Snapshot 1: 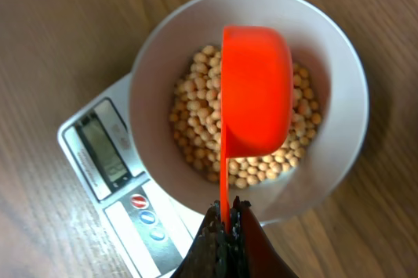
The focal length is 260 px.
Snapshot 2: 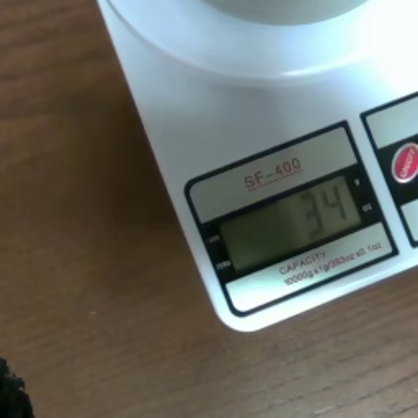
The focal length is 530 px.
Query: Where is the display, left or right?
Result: right
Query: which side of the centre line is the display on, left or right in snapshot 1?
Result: left
